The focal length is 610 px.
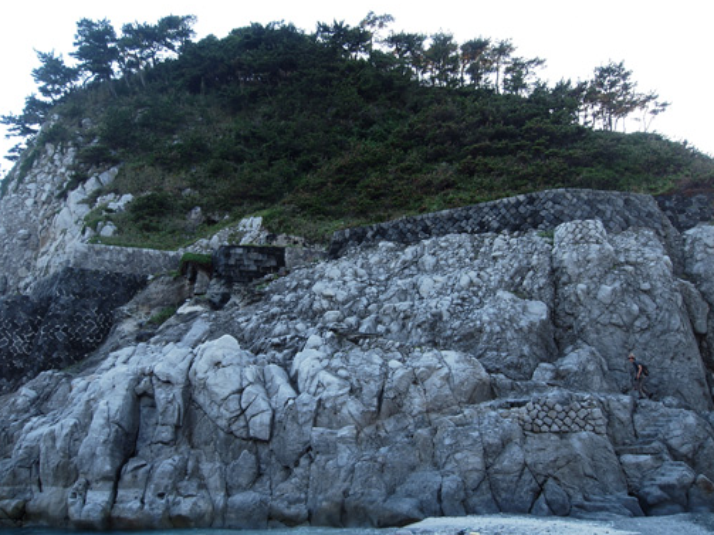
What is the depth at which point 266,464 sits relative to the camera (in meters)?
13.1

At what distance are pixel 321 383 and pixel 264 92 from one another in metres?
31.8

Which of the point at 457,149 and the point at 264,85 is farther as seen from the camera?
the point at 264,85

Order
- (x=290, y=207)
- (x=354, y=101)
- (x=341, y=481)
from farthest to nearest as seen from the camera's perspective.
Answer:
(x=354, y=101)
(x=290, y=207)
(x=341, y=481)

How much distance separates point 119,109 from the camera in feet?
127

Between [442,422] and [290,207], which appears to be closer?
[442,422]

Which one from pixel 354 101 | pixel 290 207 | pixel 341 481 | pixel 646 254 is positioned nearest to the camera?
pixel 341 481

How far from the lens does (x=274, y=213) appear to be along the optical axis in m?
26.9

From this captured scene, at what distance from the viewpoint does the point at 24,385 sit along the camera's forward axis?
17522 millimetres

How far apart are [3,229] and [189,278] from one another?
19716mm

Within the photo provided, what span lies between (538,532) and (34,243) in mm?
32305

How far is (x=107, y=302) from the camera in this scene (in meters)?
21.4

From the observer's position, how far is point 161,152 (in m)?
34.9

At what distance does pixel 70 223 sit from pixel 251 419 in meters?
22.6

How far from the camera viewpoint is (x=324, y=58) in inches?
1642

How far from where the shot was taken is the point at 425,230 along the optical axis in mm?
19789

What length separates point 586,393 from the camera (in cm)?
1304

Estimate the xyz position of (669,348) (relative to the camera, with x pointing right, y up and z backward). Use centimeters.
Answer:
(772, -200, -1514)

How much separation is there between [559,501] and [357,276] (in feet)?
30.3

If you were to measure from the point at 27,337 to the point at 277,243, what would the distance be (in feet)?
31.2

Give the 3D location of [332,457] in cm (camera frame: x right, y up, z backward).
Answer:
(-50, -393, -1251)

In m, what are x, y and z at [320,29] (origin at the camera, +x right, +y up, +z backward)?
(-2.73, 17.60, -45.25)

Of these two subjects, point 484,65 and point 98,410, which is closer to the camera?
point 98,410
